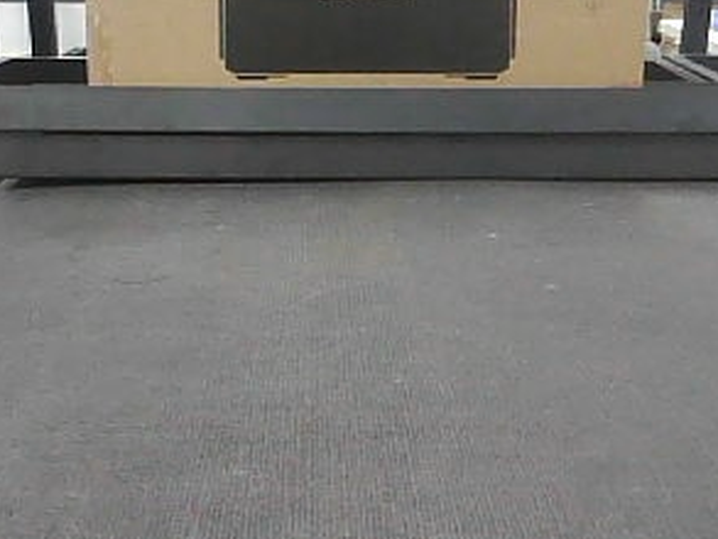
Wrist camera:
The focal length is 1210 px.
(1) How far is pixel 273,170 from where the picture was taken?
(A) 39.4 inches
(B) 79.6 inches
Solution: (A)
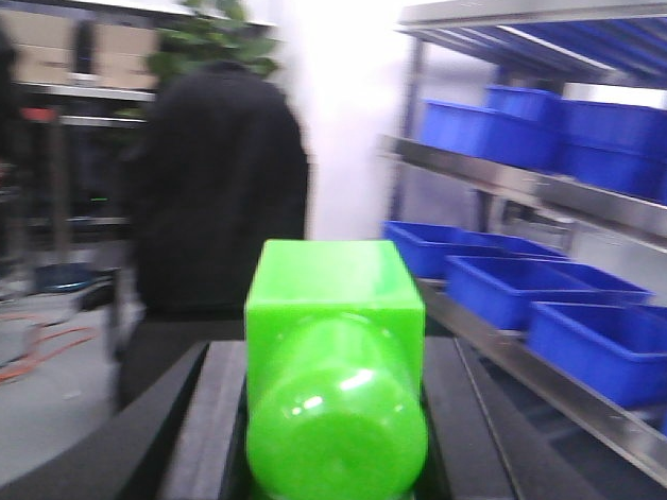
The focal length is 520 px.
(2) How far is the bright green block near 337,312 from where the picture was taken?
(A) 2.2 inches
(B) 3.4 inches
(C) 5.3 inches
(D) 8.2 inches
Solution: (B)
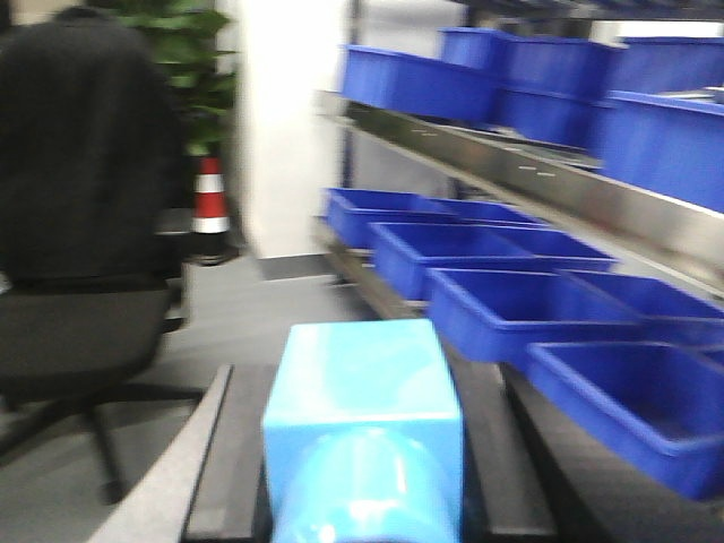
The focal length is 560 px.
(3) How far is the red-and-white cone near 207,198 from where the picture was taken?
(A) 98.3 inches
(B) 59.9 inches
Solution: (B)
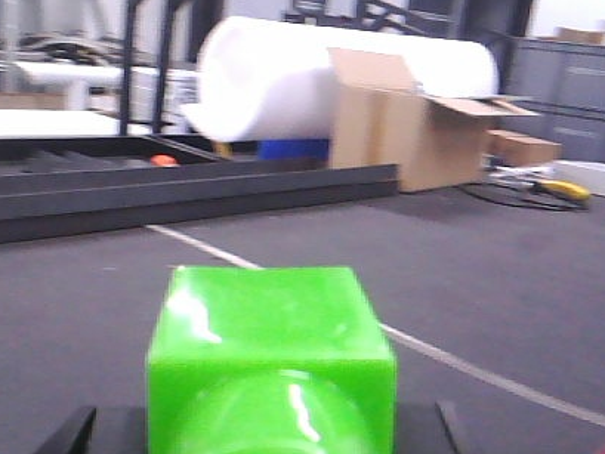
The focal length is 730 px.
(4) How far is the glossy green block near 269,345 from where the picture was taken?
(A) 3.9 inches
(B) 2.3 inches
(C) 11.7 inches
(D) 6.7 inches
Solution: (A)
